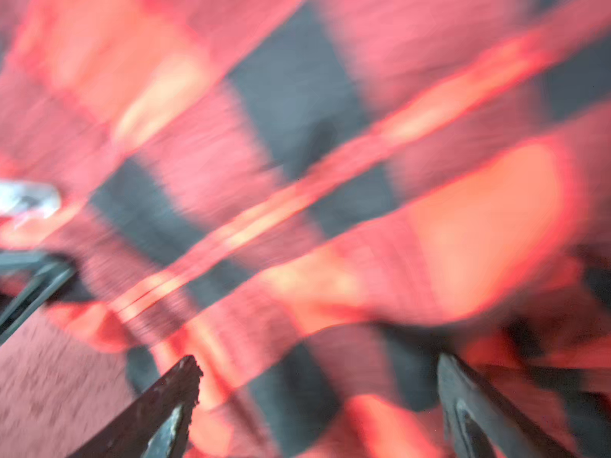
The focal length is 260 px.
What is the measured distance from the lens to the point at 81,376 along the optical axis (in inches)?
22.02

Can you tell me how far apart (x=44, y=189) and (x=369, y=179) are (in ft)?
0.38

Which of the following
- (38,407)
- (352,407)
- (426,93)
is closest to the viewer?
(426,93)

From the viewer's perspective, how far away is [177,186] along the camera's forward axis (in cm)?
8.9

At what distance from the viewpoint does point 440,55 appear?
0.201 ft

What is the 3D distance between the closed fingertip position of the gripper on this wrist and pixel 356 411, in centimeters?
4.2

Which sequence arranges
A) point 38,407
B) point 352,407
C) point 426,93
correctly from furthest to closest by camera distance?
point 38,407, point 352,407, point 426,93

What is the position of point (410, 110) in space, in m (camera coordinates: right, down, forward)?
(0.029, -0.030, 0.069)

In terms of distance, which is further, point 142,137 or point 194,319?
point 194,319

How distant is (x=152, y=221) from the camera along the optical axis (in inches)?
3.94

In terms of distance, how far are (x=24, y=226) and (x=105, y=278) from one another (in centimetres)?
3.4

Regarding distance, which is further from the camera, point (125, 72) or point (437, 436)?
point (437, 436)

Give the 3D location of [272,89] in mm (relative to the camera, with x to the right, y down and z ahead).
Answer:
(-9, -37, 74)

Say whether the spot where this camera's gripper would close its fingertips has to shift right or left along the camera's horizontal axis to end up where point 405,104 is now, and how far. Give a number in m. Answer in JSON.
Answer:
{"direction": "right", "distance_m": 0.023}

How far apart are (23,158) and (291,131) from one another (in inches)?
3.76

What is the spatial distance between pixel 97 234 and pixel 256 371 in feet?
0.28

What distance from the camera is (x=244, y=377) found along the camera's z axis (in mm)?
123

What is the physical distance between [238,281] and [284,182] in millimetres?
49

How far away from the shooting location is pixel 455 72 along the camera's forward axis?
0.06m

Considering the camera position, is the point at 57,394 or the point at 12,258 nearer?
the point at 12,258

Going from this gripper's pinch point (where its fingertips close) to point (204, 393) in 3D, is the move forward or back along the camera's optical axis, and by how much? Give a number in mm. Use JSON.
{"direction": "forward", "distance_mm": 29}

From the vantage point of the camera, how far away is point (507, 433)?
61mm

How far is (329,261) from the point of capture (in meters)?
0.10

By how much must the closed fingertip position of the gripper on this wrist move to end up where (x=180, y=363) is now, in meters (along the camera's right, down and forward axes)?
(-0.045, -0.008, -0.010)

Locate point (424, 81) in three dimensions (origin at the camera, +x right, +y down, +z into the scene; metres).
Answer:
(0.031, -0.036, 0.065)

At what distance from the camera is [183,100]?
0.257 ft
